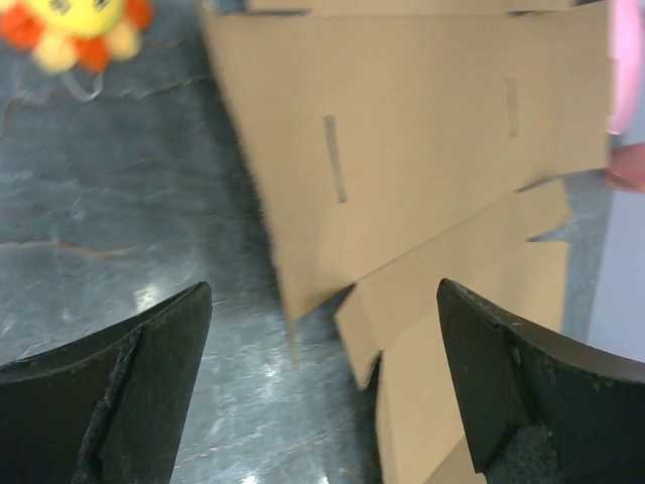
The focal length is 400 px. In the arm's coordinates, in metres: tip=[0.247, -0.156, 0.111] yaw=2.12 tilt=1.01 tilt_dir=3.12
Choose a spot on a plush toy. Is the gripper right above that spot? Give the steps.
Plush toy: at (66, 34)
Where the gripper would land: (214, 265)
Gap right in the image ≈ -0.068 m
Gap up in the image ≈ 0.101 m
Image right, in the arm's axes = (cos(yaw), sin(yaw)) = (cos(2.12), sin(2.12)) = (-0.522, 0.853)
Image up, in the arm's axes = (-sin(yaw), cos(yaw)) = (-0.853, -0.522)
Move = gap right × image right + gap up × image up = -0.068 × (-0.522, 0.853) + 0.101 × (-0.853, -0.522) = (-0.051, -0.111) m
Goal = tip + move = (0.247, -0.156) + (-0.051, -0.111) = (0.196, -0.267) m
Distance to move = √((-0.051)² + (-0.111)²) = 0.122 m
Lined up (within 0.02 m)? 0.122 ≥ 0.02, so no
